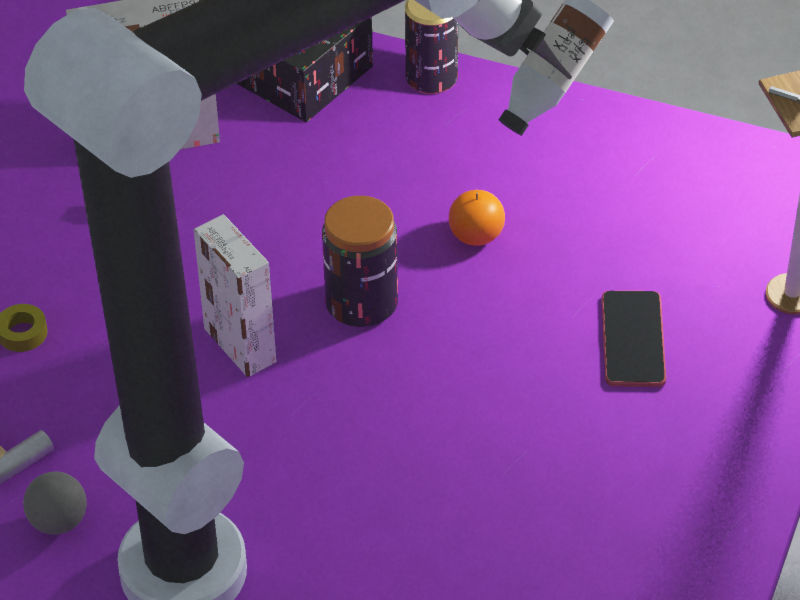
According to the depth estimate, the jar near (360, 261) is 8.8 ft from the camera.
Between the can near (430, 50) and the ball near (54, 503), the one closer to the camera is the ball.
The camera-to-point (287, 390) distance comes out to 8.8 ft.
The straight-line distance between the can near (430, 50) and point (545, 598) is 2.6 ft.
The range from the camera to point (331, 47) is 9.7 ft.
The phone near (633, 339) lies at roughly 9.0 ft from the camera.
